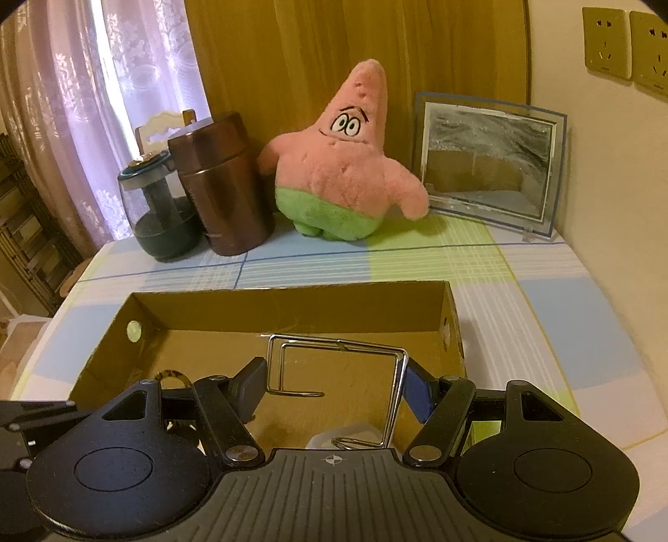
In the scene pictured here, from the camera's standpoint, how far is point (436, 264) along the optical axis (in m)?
0.35

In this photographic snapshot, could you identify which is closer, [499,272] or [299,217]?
[499,272]

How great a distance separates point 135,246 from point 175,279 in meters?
0.19

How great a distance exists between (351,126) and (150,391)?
14.44 inches

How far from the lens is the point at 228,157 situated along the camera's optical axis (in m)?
0.36

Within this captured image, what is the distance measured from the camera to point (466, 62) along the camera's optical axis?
333 mm

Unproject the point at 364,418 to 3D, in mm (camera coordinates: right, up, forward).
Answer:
(25, -103, 233)

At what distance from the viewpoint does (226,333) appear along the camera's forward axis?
32.0 cm

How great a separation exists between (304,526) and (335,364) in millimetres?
239

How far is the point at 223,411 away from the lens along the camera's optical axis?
73 mm

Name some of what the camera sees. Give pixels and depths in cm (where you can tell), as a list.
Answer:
- checked tablecloth [521,267]: 32.8 cm
- bent metal wire holder [339,344]

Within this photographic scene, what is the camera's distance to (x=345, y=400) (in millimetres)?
248

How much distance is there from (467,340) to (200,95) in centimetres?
134.6

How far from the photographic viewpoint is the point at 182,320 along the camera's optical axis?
320 mm

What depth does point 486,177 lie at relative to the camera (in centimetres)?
36.9

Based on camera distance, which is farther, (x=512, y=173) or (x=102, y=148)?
(x=102, y=148)

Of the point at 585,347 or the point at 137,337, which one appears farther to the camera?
the point at 137,337

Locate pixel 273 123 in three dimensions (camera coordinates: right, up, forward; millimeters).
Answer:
(-89, 243, 409)
